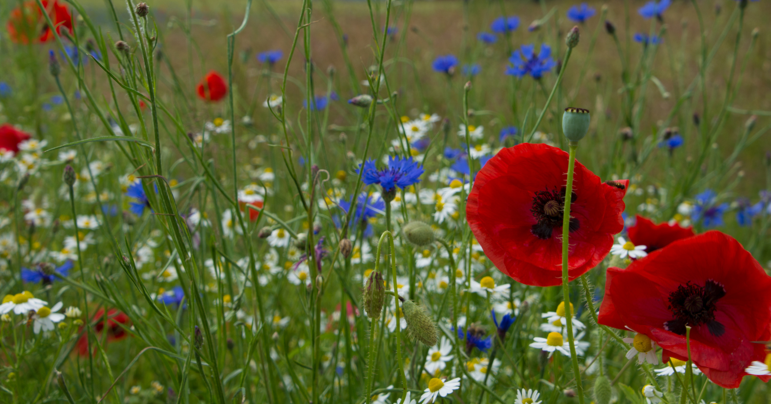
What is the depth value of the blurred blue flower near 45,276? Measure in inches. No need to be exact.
18 inches.
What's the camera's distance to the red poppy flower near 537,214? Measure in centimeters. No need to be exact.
31 centimeters.
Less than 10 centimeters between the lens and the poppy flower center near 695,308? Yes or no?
No.
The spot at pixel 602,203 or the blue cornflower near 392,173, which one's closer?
The spot at pixel 602,203.
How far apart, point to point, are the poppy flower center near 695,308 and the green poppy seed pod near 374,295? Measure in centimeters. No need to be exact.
14 centimeters.
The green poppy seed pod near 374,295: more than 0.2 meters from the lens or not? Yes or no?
Yes.
